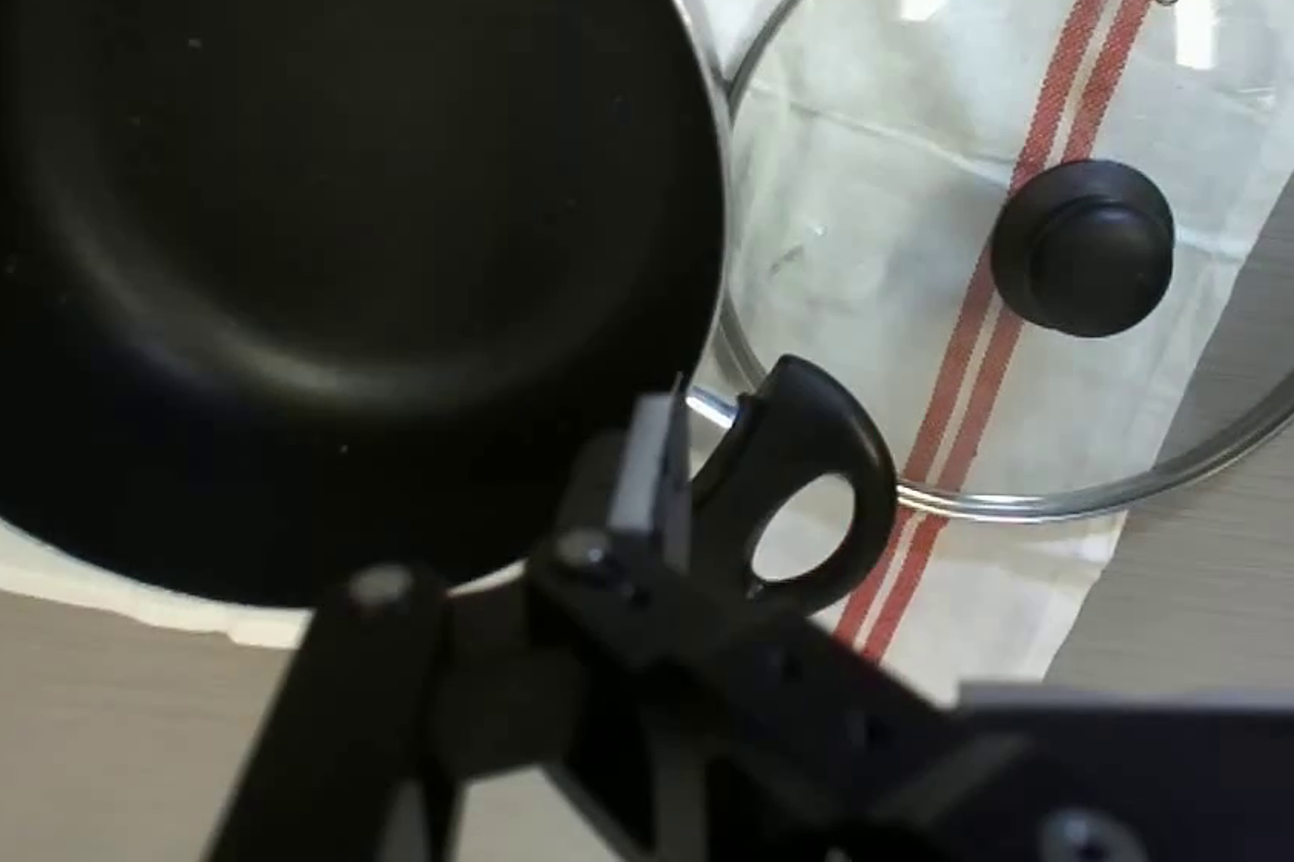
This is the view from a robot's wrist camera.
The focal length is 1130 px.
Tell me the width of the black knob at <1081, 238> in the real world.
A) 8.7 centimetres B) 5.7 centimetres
B) 5.7 centimetres
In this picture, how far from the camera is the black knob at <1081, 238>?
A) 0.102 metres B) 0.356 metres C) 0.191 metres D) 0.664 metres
B) 0.356 metres
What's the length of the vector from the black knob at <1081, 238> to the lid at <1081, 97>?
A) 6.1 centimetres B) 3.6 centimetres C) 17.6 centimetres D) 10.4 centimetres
A) 6.1 centimetres
